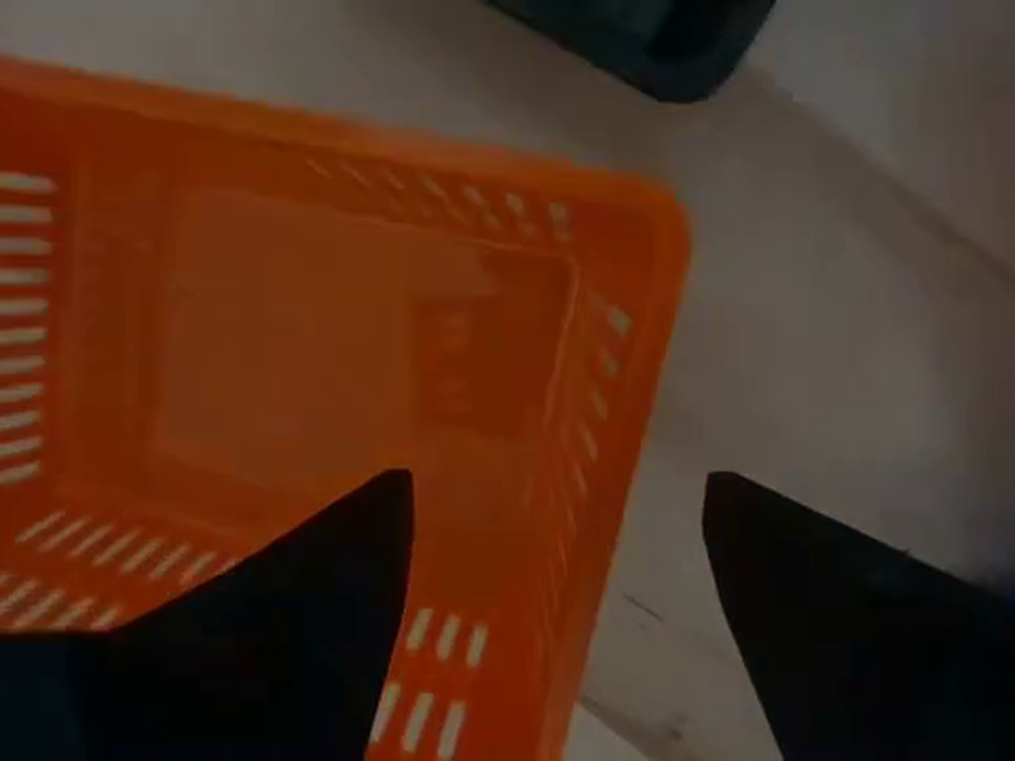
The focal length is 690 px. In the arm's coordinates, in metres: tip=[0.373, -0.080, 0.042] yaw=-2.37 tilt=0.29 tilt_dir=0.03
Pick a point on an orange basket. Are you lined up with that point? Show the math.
Orange basket: at (233, 360)
Spot straight below the gripper: (592, 458)
Error right in the picture ~ -0.089 m
Error up in the picture ~ 0.016 m
Picture right, in the arm's axes = (cos(yaw), sin(yaw)) = (cos(-2.37), sin(-2.37)) = (-0.717, -0.697)
Picture up, in the arm's axes = (-sin(yaw), cos(yaw)) = (0.697, -0.717)
Move = error right * picture right + error up * picture up = -0.089 * (-0.717, -0.697) + 0.016 * (0.697, -0.717) = (0.075, 0.051) m
Goal = tip + move = (0.373, -0.080) + (0.075, 0.051) = (0.448, -0.029) m
Distance to move = sqrt(0.075**2 + 0.051**2) = 0.091 m
Lined up (within 0.02 m)? 0.091 >= 0.02, so no
